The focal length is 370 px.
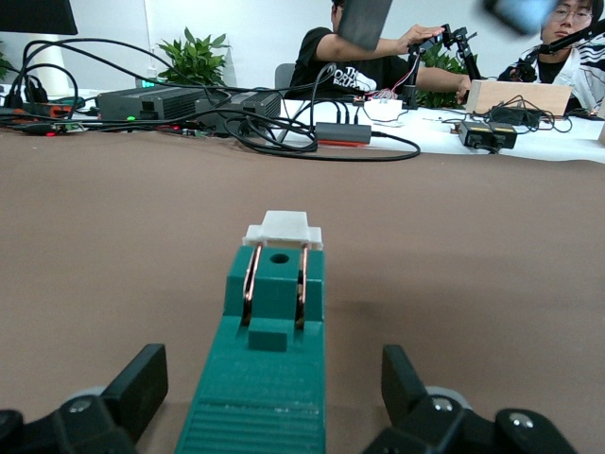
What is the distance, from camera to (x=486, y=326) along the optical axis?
0.203 m

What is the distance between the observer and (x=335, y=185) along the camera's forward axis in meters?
0.409

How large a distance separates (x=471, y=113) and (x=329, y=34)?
653 millimetres

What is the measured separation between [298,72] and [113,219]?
1.446 metres

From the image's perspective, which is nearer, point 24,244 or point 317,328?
point 317,328

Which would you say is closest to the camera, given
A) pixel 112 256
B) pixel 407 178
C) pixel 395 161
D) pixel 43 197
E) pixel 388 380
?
pixel 388 380

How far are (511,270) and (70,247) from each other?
317 millimetres

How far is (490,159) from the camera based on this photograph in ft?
1.785

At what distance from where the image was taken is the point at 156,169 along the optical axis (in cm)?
43.2

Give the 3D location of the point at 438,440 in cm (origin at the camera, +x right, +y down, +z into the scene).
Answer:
(3.2, 5.1, 8.8)

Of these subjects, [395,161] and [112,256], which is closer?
[112,256]

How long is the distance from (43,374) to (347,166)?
389 mm

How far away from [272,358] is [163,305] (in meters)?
0.101

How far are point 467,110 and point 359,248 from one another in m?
1.055

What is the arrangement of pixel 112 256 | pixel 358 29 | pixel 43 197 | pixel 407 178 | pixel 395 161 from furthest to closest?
1. pixel 395 161
2. pixel 407 178
3. pixel 43 197
4. pixel 358 29
5. pixel 112 256

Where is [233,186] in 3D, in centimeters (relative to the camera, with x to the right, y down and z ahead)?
(-7.7, -4.7, 39.0)

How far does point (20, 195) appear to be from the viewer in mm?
343

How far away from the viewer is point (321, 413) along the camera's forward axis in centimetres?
11.6

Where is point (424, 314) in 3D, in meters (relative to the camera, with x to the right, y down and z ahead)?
(0.069, 0.048, 0.211)

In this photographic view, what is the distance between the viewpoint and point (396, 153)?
54.8cm

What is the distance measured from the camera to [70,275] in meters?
0.230

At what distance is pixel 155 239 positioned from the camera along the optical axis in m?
0.278

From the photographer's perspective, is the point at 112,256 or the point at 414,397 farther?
the point at 112,256
